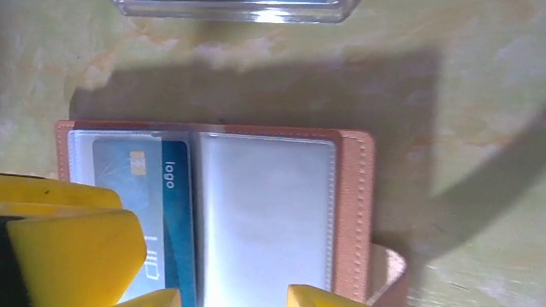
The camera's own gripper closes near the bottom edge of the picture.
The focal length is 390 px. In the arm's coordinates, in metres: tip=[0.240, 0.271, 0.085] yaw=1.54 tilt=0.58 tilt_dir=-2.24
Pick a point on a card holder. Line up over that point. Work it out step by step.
Card holder: at (282, 194)
Going straight down, the gripper lands at: (304, 238)
Gap right in the picture ≈ -0.008 m
Gap up in the picture ≈ 0.016 m
Picture right, in the arm's axes = (cos(yaw), sin(yaw)) = (cos(1.54), sin(1.54)) = (0.031, 1.000)
Picture up, in the arm's axes = (-sin(yaw), cos(yaw)) = (-1.000, 0.031)
Move = gap right × picture right + gap up × picture up = -0.008 × (0.031, 1.000) + 0.016 × (-1.000, 0.031) = (-0.016, -0.008) m
New position = tip + move = (0.240, 0.271) + (-0.016, -0.008) = (0.224, 0.263) m
Length of the move = √((-0.016)² + (-0.008)²) = 0.018 m
Lined up to begin with (within 0.02 m)? 0.018 < 0.02, so yes
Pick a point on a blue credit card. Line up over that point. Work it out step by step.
Blue credit card: at (146, 167)
Going straight down, the gripper lands at: (304, 238)
Gap right in the picture ≈ -0.070 m
Gap up in the picture ≈ 0.024 m
Picture right, in the arm's axes = (cos(yaw), sin(yaw)) = (cos(1.54), sin(1.54)) = (0.031, 1.000)
Picture up, in the arm's axes = (-sin(yaw), cos(yaw)) = (-1.000, 0.031)
Move = gap right × picture right + gap up × picture up = -0.070 × (0.031, 1.000) + 0.024 × (-1.000, 0.031) = (-0.026, -0.069) m
New position = tip + move = (0.240, 0.271) + (-0.026, -0.069) = (0.214, 0.202) m
Length of the move = √((-0.026)² + (-0.069)²) = 0.074 m
Lined up to begin with (within 0.02 m)? 0.074 ≥ 0.02, so no
